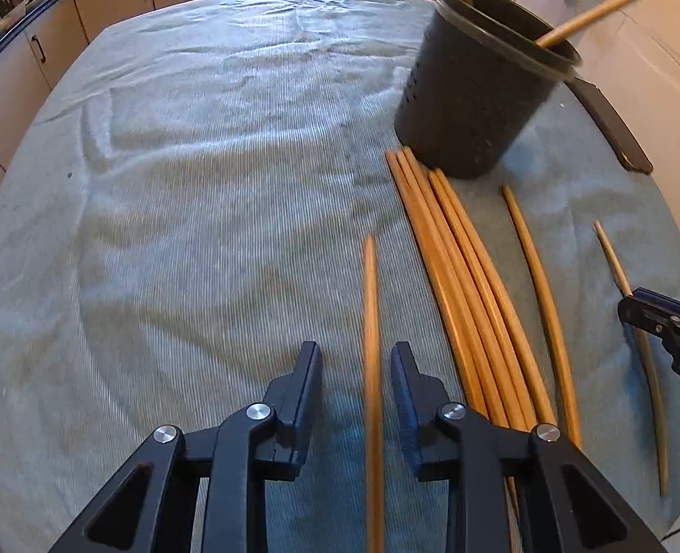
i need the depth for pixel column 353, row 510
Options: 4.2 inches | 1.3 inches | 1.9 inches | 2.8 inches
4.2 inches

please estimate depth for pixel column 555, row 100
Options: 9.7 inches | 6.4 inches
9.7 inches

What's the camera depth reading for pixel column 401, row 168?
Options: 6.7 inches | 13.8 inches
6.7 inches

